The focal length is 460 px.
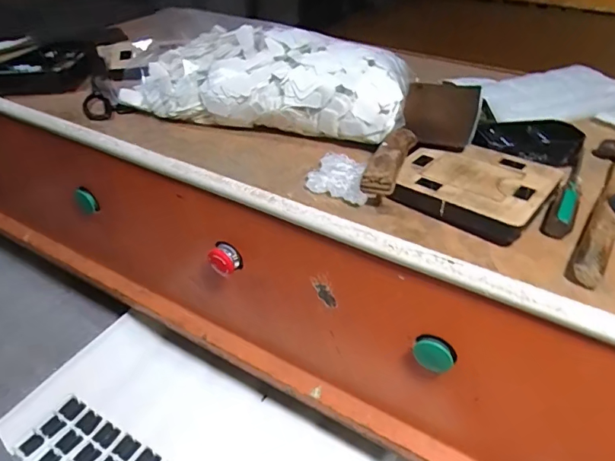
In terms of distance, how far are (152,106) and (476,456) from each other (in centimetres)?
58.6

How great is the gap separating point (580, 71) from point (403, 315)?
0.565 meters

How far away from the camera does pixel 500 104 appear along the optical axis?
24.35 inches

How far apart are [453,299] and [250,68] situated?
37.0 centimetres

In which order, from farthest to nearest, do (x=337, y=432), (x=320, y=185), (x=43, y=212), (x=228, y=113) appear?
1. (x=43, y=212)
2. (x=337, y=432)
3. (x=228, y=113)
4. (x=320, y=185)

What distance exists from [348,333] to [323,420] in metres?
0.220

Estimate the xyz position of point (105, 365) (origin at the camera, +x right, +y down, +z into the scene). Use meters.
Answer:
(-0.320, 0.214, 0.727)

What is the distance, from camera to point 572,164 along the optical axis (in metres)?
0.547

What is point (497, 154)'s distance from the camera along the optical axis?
1.668 feet

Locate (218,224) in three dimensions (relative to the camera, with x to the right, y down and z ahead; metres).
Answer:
(-0.107, -0.007, 0.554)

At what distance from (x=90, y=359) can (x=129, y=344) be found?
0.059m

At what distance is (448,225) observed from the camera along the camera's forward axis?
44.9 cm

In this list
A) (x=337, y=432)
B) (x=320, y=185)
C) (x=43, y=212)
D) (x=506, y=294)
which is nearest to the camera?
(x=506, y=294)

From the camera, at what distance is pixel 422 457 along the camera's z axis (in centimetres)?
54.1

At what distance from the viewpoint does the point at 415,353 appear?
1.515 feet

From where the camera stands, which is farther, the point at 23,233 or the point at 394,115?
the point at 23,233

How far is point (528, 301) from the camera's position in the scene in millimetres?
369

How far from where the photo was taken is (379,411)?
557mm

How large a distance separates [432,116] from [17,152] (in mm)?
606

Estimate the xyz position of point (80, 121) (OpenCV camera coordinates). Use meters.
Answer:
(-0.298, -0.143, 0.602)

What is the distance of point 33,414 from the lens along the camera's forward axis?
2.204 feet

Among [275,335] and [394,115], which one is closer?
[394,115]
